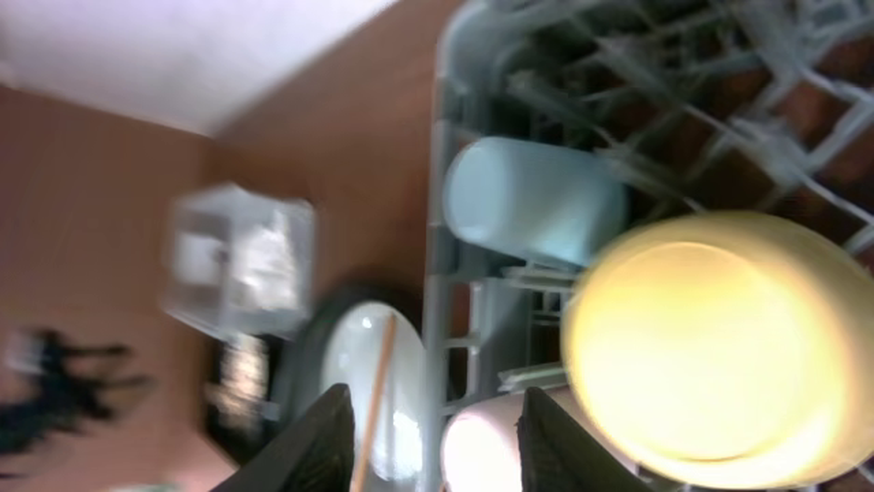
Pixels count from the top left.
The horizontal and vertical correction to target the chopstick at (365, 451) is 7.1 centimetres to the left and 30.8 centimetres down.
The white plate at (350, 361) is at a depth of 49.2 centimetres.
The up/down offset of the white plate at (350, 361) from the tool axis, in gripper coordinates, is 25.1 centimetres down.
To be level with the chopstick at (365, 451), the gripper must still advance 25.0 centimetres.
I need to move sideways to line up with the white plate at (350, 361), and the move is 9.4 centimetres to the left.
